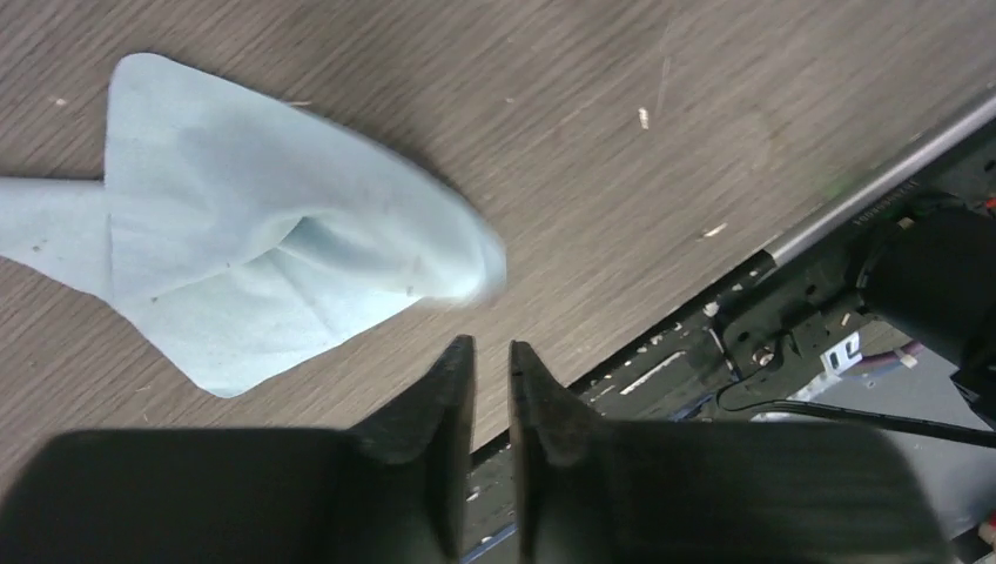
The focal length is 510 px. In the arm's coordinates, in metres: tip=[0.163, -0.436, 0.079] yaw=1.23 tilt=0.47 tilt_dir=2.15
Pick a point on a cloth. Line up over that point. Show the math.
Cloth: pixel (261, 234)
Spot straight below the gripper: (446, 260)
Error right in the image ≈ -0.064 m
Error up in the image ≈ 0.019 m
Image right, in the arm's axes = (cos(yaw), sin(yaw)) = (cos(1.23), sin(1.23)) = (0.334, 0.942)
Image up, in the arm's axes = (-sin(yaw), cos(yaw)) = (-0.942, 0.334)
Move = error right × image right + error up × image up = -0.064 × (0.334, 0.942) + 0.019 × (-0.942, 0.334) = (-0.039, -0.054) m
New position = tip + move = (0.163, -0.436) + (-0.039, -0.054) = (0.124, -0.490) m
Distance to move = √((-0.039)² + (-0.054)²) = 0.067 m
Lined up before the move (within 0.02 m)? 0.067 ≥ 0.02, so no
